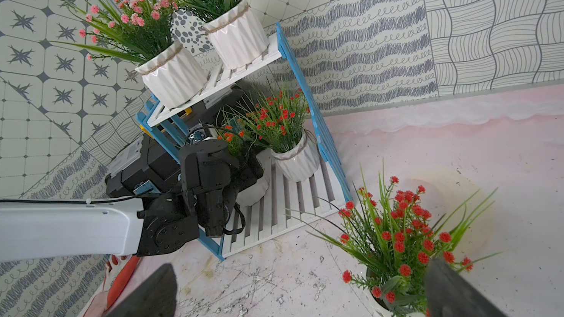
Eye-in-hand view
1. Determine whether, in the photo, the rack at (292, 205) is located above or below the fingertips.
above
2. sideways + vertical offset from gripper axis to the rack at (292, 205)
left: 14 mm / down: 273 mm
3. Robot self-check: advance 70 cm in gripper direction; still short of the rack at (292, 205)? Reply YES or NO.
NO
